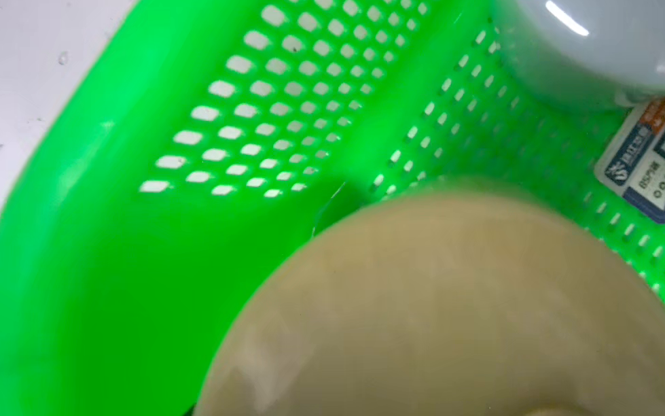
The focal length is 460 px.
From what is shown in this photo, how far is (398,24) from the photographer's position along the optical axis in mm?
159

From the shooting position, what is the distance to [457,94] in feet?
0.592

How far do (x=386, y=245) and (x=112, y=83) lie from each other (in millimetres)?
78

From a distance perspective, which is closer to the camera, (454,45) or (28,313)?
(28,313)

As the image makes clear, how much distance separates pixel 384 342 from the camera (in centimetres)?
6.6

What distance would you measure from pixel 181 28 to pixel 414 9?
85 mm

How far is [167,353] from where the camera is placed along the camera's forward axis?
0.155 m

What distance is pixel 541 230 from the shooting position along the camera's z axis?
6.3 centimetres

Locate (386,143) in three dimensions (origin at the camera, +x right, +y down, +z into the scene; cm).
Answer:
(2.3, -2.5, 18.9)

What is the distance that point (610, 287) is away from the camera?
0.197 ft

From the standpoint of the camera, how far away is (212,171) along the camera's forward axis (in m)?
0.145

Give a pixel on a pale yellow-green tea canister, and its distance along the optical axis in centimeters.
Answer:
(436, 324), 6.3 centimeters

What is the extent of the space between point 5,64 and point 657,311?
0.280 m

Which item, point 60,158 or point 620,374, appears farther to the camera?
point 60,158

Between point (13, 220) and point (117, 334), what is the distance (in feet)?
0.119

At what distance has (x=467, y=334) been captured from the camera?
0.202ft

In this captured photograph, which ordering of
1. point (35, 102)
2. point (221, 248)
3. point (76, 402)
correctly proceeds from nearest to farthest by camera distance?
point (76, 402), point (221, 248), point (35, 102)

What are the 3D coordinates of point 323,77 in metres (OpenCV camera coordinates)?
(-0.002, -0.040, 0.150)
